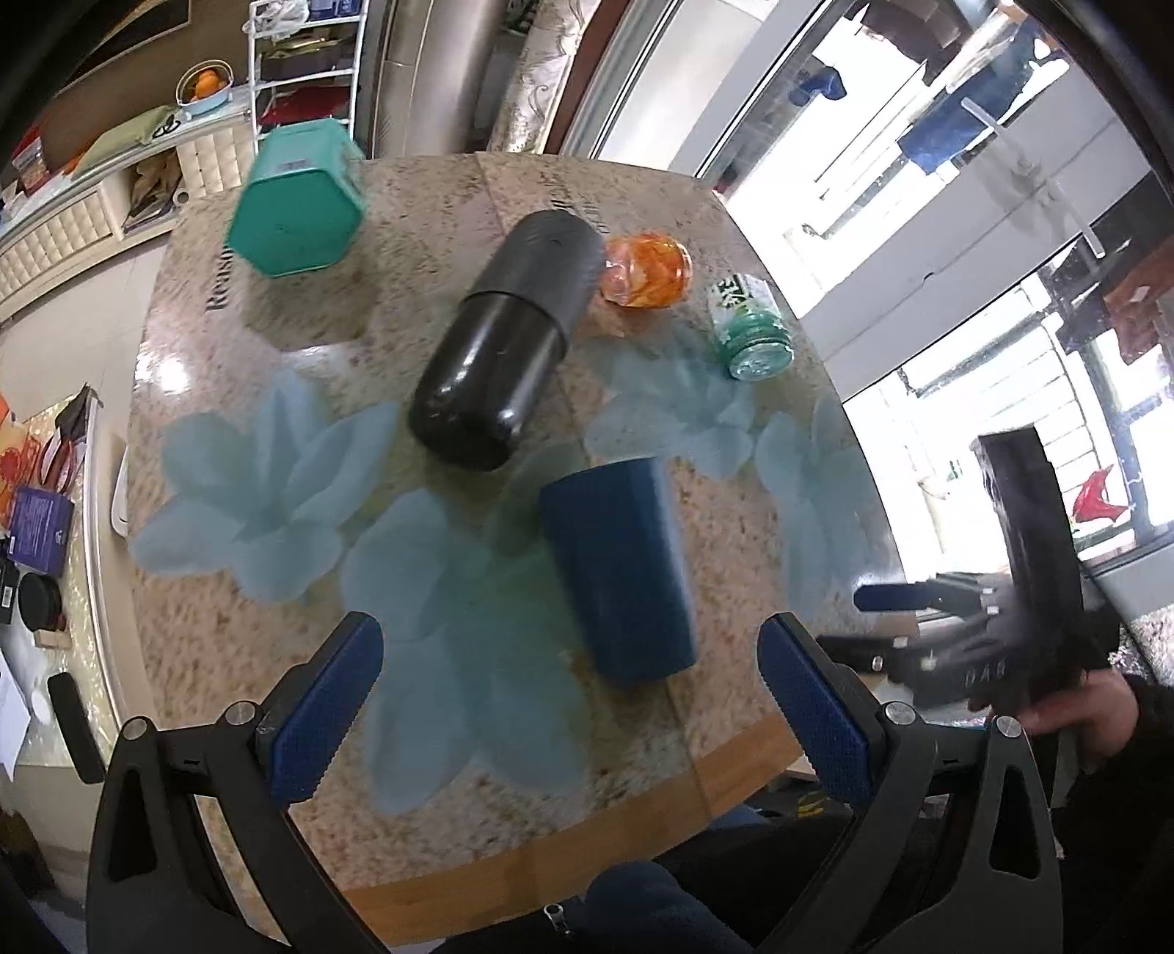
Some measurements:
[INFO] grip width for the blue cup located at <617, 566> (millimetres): 68
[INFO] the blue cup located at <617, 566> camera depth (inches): 9
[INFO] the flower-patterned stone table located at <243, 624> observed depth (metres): 0.20
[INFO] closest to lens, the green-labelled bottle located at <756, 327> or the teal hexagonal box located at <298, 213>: teal hexagonal box
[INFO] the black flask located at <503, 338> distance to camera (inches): 9
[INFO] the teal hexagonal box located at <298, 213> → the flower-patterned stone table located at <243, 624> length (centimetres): 27
